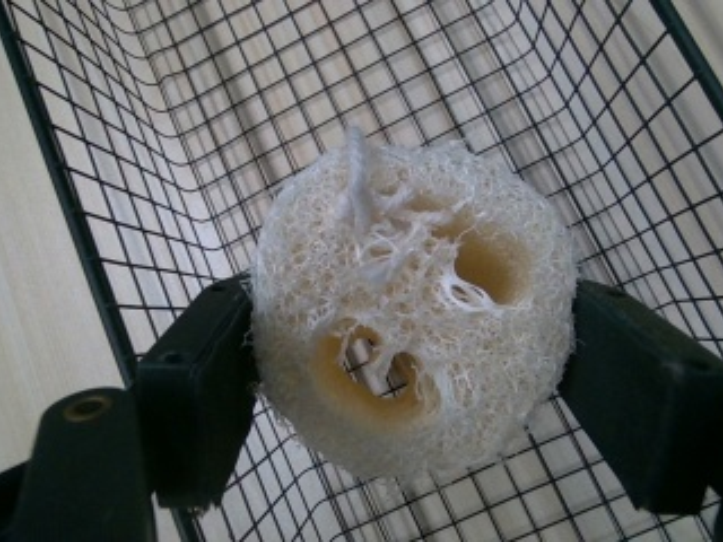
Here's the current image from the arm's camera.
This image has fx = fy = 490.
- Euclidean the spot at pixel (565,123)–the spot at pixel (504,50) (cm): 3.7
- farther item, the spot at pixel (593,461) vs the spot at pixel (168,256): spot at pixel (168,256)
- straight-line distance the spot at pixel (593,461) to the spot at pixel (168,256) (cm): 17.9
